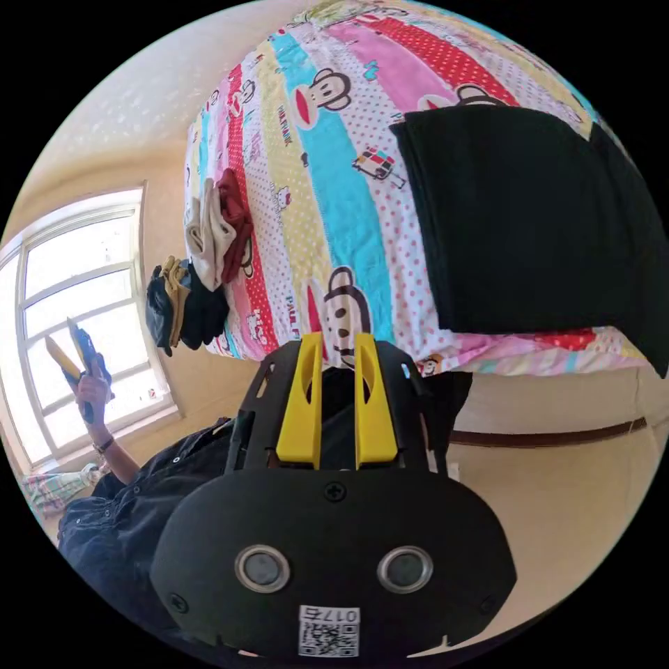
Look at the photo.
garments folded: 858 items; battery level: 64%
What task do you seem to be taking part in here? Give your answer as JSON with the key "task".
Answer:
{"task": "folding and sorting clothes"}
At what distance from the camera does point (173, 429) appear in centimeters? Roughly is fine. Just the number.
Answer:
112
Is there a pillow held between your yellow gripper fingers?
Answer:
No, there is nothing between the yellow fingers.
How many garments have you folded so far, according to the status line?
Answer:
858 items
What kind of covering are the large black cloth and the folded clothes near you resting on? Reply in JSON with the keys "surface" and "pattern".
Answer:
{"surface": "fabric sheet", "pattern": "colourful stripes with cartoon monkeys and polka dots"}
